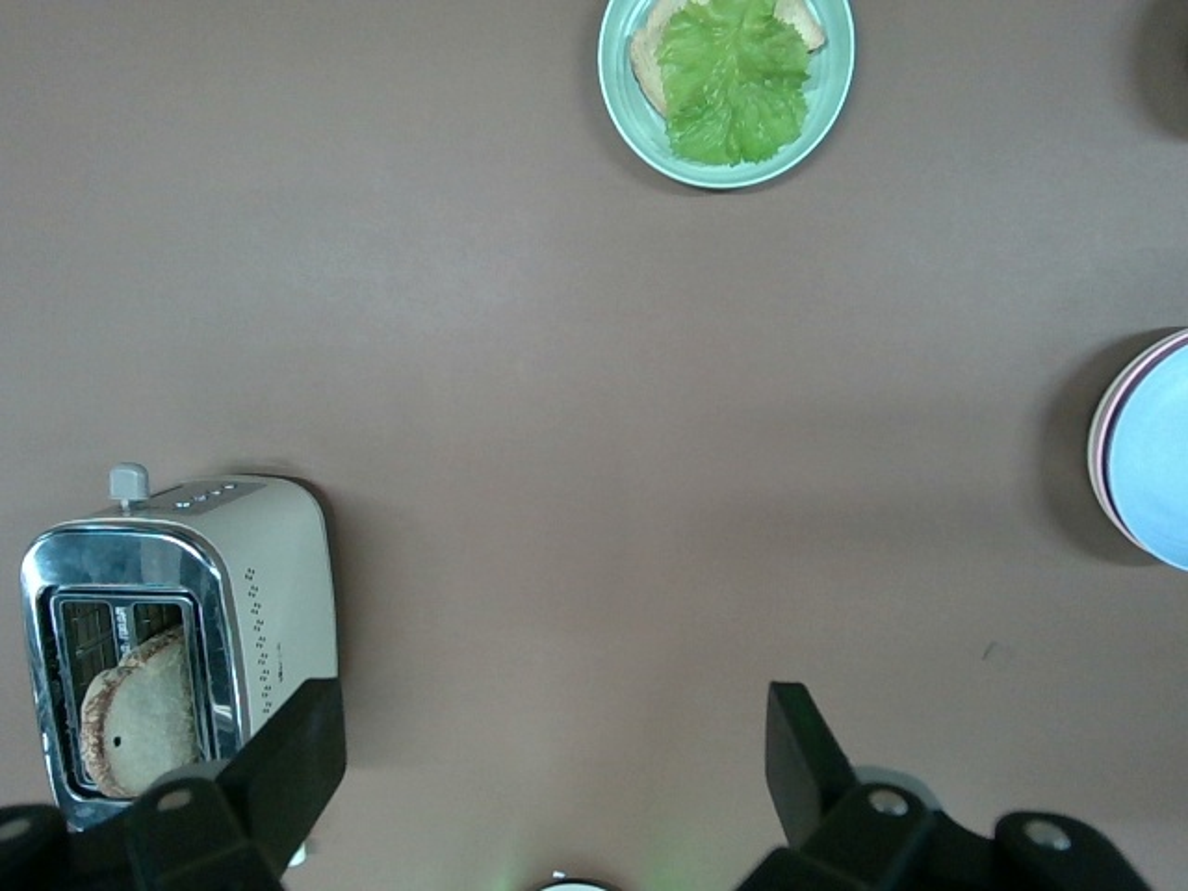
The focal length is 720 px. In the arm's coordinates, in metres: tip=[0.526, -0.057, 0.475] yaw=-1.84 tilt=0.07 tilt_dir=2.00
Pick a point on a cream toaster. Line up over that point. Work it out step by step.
Cream toaster: at (216, 565)
Where the gripper would land: (616, 452)
Gap right in the image ≈ -0.272 m
Gap up in the image ≈ -0.053 m
Image right, in the arm's axes = (cos(yaw), sin(yaw)) = (cos(-1.84), sin(-1.84)) = (-0.266, -0.964)
Image up, in the arm's axes = (-sin(yaw), cos(yaw)) = (0.964, -0.266)
Move = gap right × image right + gap up × image up = -0.272 × (-0.266, -0.964) + (-0.053) × (0.964, -0.266) = (0.021, 0.276) m
New position = tip + move = (0.526, -0.057) + (0.021, 0.276) = (0.547, 0.219) m
Distance to move = √(0.021² + 0.276²) = 0.277 m
Lined up already (within 0.02 m)? 0.277 ≥ 0.02, so no
